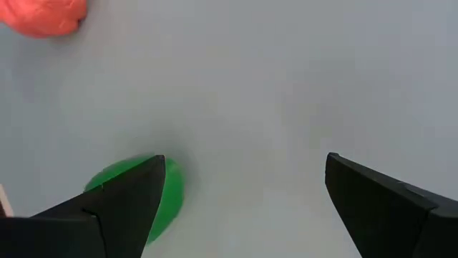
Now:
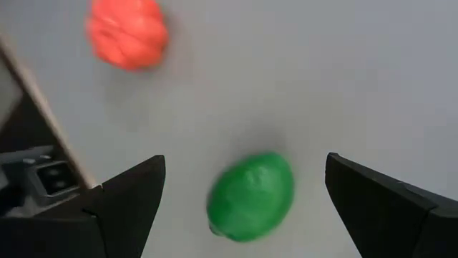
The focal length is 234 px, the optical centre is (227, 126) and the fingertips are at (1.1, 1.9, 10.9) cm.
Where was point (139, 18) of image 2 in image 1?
out of view
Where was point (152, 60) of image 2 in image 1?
[66, 30]
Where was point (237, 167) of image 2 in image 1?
[119, 166]
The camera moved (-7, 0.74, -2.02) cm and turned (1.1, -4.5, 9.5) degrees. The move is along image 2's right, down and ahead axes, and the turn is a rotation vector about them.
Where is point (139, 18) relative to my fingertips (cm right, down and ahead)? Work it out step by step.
Same point in image 1: out of view, so can't triangulate
Depth ≈ 20.9 cm
Right of the camera ≈ -7.9 cm
Down from the camera ≈ -9.8 cm
Offset = (right, down, depth) - fingertips = (-7.9, -9.8, 20.9) - (1.1, 1.9, 10.9) = (-9.0, -11.7, 10.0) cm
Between the fingers? no
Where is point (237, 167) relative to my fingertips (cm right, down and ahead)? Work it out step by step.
Same point in image 1: (119, 166)
Lens distortion: small
Corrected for the turn = (119, 166) rotated by (-1.1, 4.5, -9.5) degrees = (148, 185)
Shift in x = 148 - 237 = -89 px
Pixels from centre = 148 - 227 = -79 px
Depth = (focal length · move right - pixels from centre · move ahead) / shift = (234 · (-7) - (-79) · (-2.02)) / (-89) = (-1638 - 159.58) / (-89) = -1797.58 / (-89) = 20.2 cm
Right of the camera = (x - centre x) · depth / focal length = (237 - 227) · 20.2 / 234 = 0.9 cm
Down from the camera = (y - centre y) · depth / focal length = (167 - 126) · 20.2 / 234 = 3.5 cm
Offset = (right, down, depth) - fingertips = (0.9, 3.5, 20.2) - (1.1, 1.9, 10.9) = (-0.2, 1.6, 9.3) cm
Between the fingers? no
